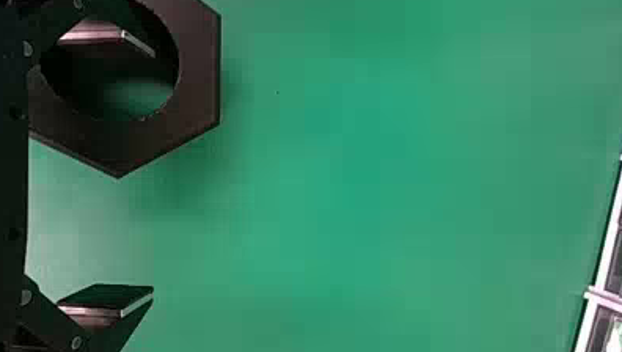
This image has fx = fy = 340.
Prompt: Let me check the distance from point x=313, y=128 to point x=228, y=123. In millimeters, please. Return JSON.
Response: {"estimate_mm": 70}

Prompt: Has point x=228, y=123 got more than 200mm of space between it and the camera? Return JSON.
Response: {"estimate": true}

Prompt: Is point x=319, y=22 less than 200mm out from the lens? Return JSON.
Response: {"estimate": false}

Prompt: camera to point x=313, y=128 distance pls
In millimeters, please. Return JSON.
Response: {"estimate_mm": 289}

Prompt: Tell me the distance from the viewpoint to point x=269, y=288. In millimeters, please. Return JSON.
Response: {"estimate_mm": 296}

